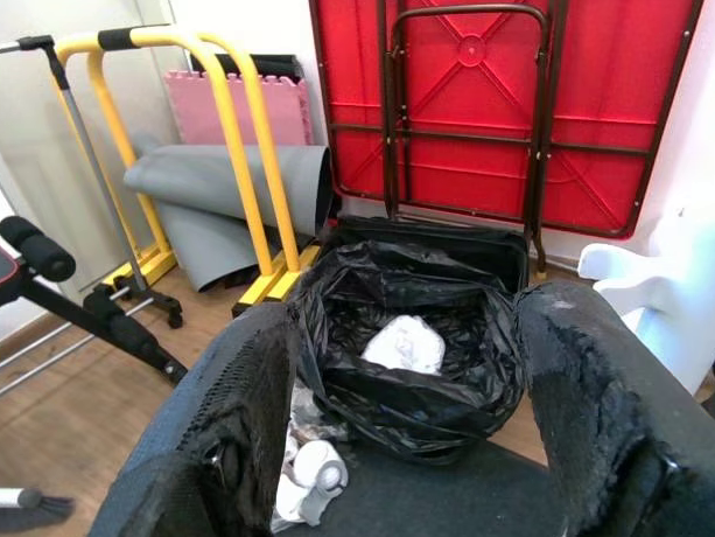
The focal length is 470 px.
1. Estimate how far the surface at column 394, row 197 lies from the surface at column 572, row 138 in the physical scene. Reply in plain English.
That's roughly 46.3 cm.
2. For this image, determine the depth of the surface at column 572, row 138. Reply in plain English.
It's 103.6 cm away.
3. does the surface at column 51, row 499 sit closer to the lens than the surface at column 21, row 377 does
Yes.
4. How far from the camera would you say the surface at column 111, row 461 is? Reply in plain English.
It's about 98.0 cm away.
